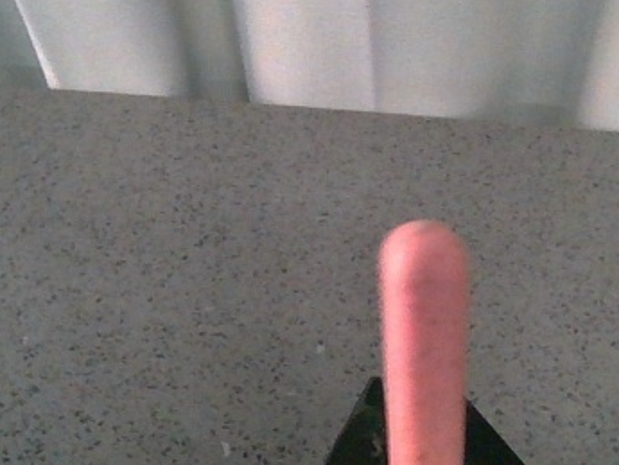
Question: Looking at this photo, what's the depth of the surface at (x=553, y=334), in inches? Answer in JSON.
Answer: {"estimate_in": 11.6}

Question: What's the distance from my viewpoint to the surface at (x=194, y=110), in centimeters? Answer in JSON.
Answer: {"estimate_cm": 40.7}

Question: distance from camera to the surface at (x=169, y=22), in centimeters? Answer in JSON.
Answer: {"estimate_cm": 40.2}

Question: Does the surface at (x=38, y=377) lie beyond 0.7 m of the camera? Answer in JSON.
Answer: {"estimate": false}

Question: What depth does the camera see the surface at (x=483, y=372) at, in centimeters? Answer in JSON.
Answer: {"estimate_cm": 28.6}

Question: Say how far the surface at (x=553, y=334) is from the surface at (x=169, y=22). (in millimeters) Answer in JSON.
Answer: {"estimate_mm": 263}

